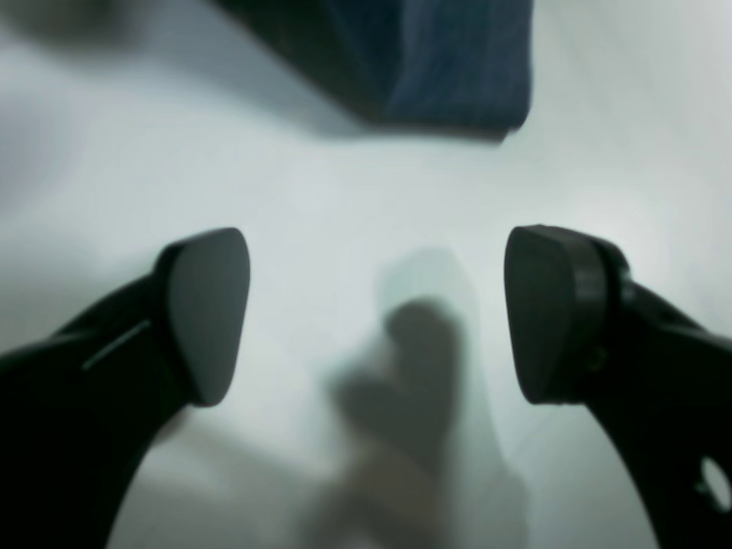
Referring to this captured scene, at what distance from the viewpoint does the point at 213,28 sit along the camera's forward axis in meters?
0.16

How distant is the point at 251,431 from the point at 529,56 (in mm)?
164

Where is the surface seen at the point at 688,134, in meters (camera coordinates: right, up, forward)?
(0.128, 0.055, 0.156)

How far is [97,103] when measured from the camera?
0.469 ft

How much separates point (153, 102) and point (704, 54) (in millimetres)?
219

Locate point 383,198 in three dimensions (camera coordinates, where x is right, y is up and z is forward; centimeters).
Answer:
(0.6, 2.6, 14.3)

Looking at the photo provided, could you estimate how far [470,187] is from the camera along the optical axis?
0.15 metres

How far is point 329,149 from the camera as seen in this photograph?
146mm

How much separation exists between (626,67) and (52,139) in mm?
213

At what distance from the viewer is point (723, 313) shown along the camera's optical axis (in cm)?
13.9

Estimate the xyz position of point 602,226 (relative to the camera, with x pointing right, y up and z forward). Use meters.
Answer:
(0.086, 0.018, 0.145)

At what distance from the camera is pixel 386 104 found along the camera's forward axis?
0.15m

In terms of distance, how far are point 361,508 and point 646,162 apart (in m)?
0.16

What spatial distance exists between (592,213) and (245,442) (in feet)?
0.46

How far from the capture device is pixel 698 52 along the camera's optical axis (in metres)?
0.17

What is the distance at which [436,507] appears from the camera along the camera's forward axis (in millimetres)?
120

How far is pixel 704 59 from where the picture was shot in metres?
0.17

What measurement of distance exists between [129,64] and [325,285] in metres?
0.10
